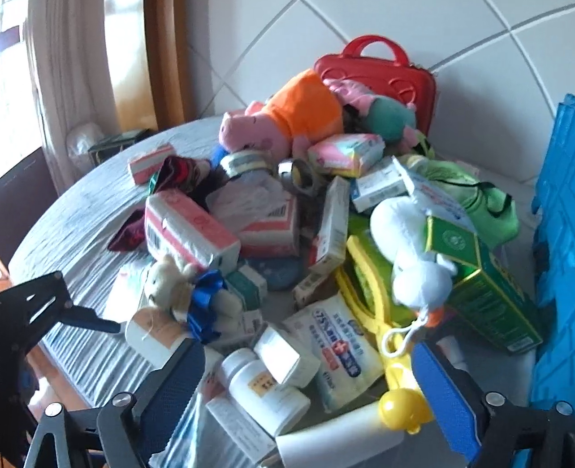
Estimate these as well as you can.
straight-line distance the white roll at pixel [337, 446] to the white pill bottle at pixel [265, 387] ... 0.075 m
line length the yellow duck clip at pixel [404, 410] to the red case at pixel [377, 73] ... 0.621 m
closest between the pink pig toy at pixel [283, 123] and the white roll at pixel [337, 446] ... The white roll
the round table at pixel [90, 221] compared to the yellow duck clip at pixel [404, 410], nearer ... The yellow duck clip
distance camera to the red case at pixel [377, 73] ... 0.522 m
